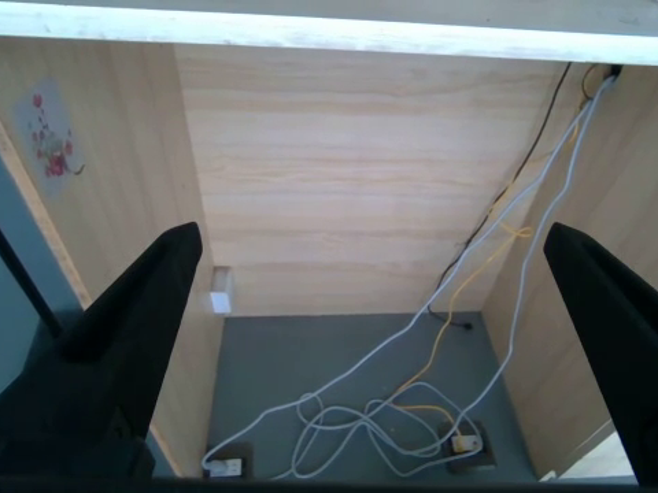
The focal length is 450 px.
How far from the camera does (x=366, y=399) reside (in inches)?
45.09

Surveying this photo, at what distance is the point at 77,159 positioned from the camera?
449mm

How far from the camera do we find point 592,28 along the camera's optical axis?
0.974 ft

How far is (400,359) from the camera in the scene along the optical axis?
121.4 cm

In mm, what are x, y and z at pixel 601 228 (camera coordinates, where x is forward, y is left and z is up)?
(843, -506, 34)

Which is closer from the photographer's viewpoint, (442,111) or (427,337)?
(442,111)

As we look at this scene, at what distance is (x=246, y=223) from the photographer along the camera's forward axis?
1040 mm

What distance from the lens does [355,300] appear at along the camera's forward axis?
1257 millimetres

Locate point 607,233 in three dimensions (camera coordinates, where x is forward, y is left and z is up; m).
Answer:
(0.826, -0.509, 0.023)

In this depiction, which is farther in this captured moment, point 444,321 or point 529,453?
point 444,321

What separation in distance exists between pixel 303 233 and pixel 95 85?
0.628m

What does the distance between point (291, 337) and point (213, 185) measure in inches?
19.19

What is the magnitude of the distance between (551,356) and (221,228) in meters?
0.779

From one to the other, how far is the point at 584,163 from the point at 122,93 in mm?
808

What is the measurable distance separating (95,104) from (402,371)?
95.2 cm

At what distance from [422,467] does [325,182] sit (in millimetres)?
684

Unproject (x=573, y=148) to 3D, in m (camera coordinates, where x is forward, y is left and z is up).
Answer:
(0.915, -0.491, 0.195)

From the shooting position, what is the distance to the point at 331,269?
116.2cm

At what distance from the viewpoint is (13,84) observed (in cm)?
35.3

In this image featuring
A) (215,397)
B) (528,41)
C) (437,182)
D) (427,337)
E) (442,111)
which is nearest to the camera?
(528,41)

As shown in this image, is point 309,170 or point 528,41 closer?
point 528,41

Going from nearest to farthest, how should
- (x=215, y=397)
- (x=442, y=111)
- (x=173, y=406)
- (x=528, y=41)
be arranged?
(x=528, y=41) → (x=173, y=406) → (x=442, y=111) → (x=215, y=397)

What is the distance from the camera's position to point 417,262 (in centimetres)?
116.8
